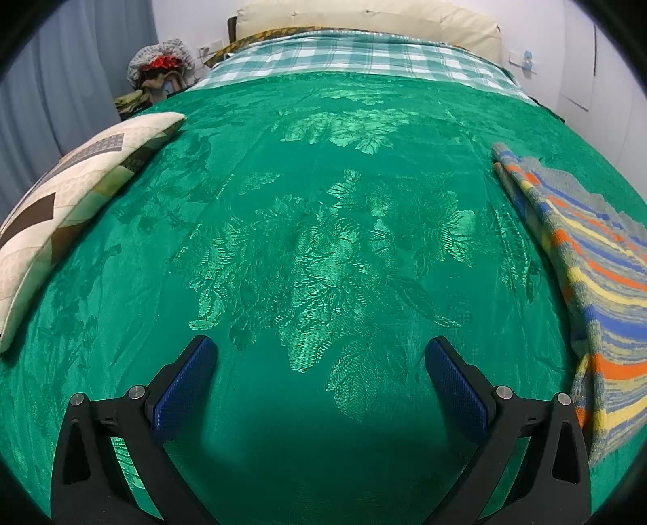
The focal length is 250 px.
(1) From this vantage point, how far off is the spot at pixel (225, 303) (cm)?
Solution: 11.8 cm.
(2) How far does the checked teal sheet @ (347, 53) lie from the point of view of this shot (cm)?
Solution: 87.2 cm.
(3) Measured from the camera, is the spot at pixel (210, 71) farther than the spot at pixel (345, 127)? True or false?
Solution: True.
